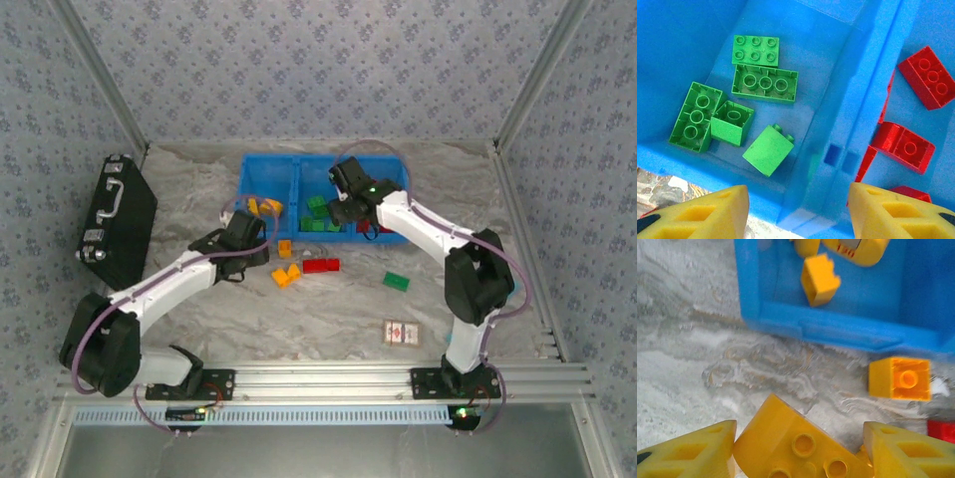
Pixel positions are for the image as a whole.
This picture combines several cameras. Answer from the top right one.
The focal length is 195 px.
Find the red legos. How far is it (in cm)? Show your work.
Position in the image: (927, 77)
Edges: (912, 55), (946, 103)
Apparent size = sqrt((946 - 912)^2 + (103 - 55)^2) = 59 px
Actual size ≈ 6.4 cm
Depth = focal length * actual size / apparent size = 195 * 6.4 / 59 = 21.2 cm
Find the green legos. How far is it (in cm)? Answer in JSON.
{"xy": [765, 83], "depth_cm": 20.4}
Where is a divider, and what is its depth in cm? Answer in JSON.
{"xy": [870, 99], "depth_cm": 11.0}
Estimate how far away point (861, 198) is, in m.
0.08
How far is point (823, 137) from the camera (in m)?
0.12
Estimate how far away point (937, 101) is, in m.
0.21
